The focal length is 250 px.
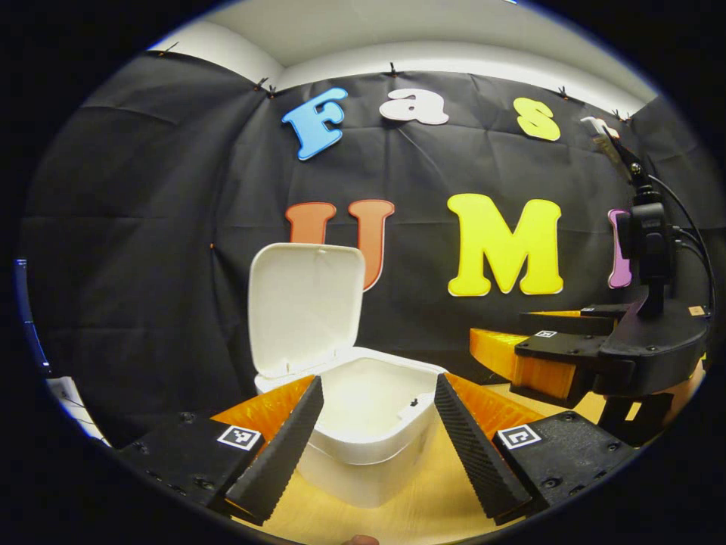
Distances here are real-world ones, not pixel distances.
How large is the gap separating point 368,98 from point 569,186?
0.732 meters

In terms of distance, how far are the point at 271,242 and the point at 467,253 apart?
54.5 cm

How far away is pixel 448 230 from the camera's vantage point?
0.571m

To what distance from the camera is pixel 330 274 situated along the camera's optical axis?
32.1cm

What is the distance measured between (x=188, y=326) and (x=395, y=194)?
0.736 m

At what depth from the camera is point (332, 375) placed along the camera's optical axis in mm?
331

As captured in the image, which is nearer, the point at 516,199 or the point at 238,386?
the point at 516,199

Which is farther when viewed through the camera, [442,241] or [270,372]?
[442,241]

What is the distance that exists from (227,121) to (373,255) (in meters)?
0.786

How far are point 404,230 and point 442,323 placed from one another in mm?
286

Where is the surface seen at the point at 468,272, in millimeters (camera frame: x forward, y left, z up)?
(553, -258, 2)

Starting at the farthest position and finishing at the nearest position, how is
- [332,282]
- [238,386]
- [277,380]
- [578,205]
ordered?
[238,386] > [578,205] > [332,282] > [277,380]

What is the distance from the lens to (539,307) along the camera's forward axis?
0.502 meters

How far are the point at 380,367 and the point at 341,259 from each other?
8.17 inches

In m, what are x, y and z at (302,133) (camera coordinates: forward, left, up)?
(0.675, 0.214, 0.530)

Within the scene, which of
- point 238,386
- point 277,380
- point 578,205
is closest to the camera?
point 277,380

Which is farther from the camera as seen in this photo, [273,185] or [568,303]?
[273,185]

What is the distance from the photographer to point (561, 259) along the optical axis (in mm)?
482

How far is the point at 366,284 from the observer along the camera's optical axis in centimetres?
61.8

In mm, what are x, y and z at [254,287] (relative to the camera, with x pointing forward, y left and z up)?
(229, 111, -17)

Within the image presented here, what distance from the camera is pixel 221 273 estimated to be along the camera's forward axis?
68.1 cm

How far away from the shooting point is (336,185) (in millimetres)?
654

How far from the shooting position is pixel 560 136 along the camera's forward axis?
1.547 ft
